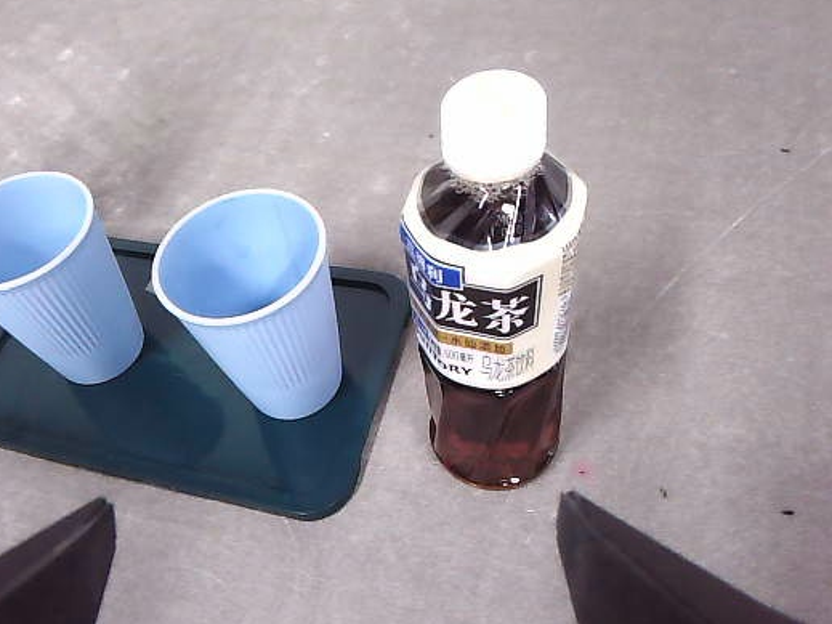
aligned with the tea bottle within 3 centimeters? No.
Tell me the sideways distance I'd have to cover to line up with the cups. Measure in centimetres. left 14.2
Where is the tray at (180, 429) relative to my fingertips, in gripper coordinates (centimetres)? left 8.8, then down 12.0, then forward 26.1
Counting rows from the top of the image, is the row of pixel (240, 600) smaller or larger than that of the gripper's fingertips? Larger.
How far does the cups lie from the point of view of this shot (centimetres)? 35.2
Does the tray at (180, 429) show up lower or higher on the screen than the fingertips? Higher.
